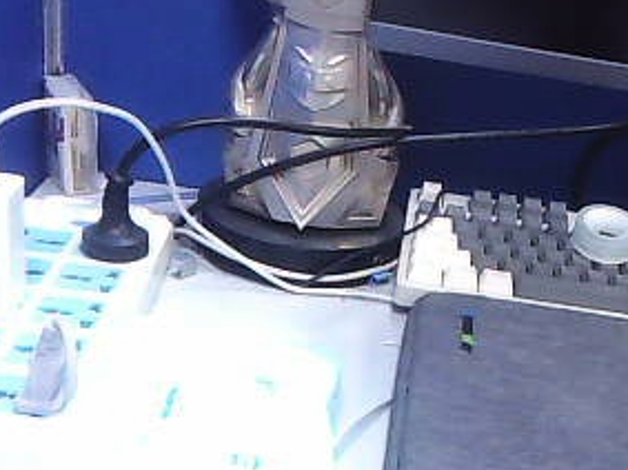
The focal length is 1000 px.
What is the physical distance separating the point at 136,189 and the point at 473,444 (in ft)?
1.27

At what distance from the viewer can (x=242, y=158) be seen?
2.304 ft

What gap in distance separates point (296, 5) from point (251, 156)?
10.4 cm

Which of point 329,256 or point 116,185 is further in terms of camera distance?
point 329,256

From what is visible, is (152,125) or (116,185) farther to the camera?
(152,125)

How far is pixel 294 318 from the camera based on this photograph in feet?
2.13

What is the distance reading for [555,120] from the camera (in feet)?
2.51

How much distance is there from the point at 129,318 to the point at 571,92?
38.2 centimetres

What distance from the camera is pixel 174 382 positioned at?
46.8 cm

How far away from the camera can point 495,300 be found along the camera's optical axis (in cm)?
63.3

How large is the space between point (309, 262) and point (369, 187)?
0.222 ft

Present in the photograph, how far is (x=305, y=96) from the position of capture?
67.5 cm

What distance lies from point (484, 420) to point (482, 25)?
242 mm

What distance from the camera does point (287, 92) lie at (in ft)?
2.23

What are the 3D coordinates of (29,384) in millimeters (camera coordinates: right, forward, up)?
(-125, 468, -68)

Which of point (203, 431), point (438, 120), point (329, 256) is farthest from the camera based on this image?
point (438, 120)

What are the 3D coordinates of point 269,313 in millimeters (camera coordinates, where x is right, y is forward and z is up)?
(-28, 650, -50)

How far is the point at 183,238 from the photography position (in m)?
0.71

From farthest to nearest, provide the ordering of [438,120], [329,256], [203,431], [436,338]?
[438,120]
[329,256]
[436,338]
[203,431]

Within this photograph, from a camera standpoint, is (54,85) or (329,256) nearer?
(329,256)

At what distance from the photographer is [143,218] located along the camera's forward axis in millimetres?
677

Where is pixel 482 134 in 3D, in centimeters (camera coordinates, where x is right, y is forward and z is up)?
(11.8, 70.3, 7.1)

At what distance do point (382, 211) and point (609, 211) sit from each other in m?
0.16
